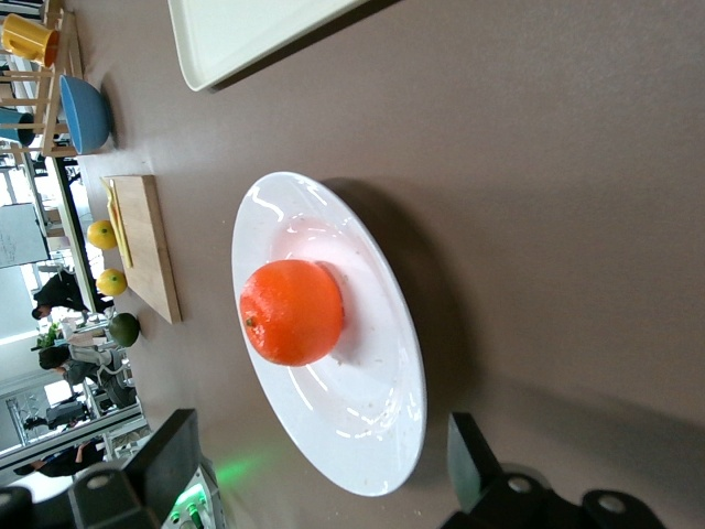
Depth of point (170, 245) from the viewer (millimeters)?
645
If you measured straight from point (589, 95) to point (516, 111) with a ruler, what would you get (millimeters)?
30
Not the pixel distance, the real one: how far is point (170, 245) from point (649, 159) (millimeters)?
630
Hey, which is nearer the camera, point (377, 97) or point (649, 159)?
point (649, 159)
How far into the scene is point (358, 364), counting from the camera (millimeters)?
302
